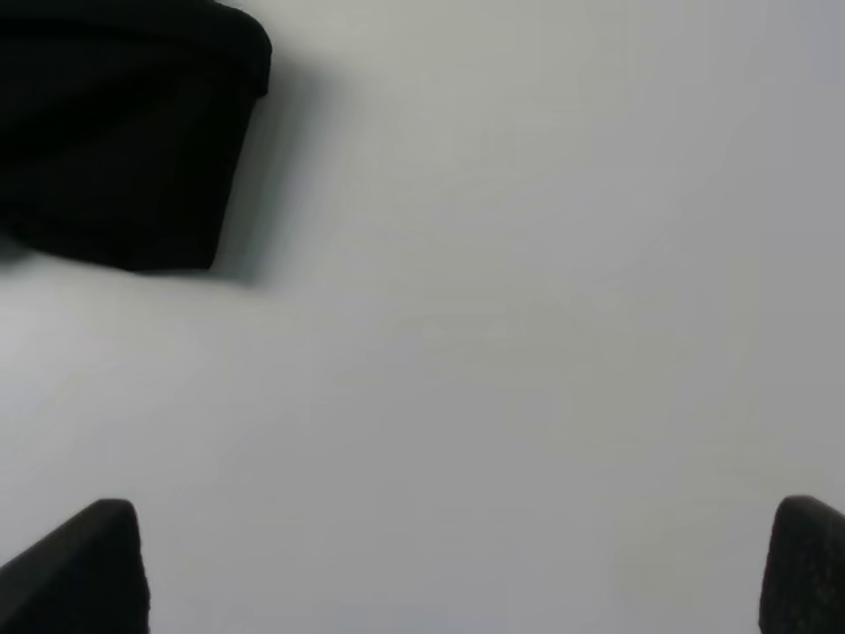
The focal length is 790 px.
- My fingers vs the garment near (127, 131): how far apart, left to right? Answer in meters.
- 0.148 m to the left
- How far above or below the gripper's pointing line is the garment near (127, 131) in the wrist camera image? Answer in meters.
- 0.010 m up
